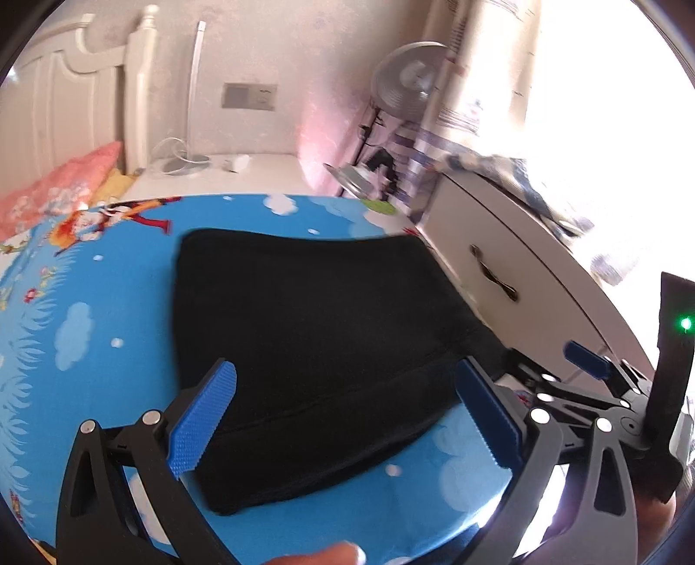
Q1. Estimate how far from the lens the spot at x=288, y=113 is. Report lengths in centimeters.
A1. 73.1 cm.

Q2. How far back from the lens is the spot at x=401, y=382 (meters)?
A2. 0.203 m.

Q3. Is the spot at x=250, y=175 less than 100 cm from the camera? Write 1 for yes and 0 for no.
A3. 1

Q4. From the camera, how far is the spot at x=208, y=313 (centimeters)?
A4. 22.2 cm.

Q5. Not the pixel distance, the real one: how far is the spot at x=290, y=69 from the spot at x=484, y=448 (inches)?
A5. 39.5 in.

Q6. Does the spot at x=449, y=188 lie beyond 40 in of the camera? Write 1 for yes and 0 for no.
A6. 0

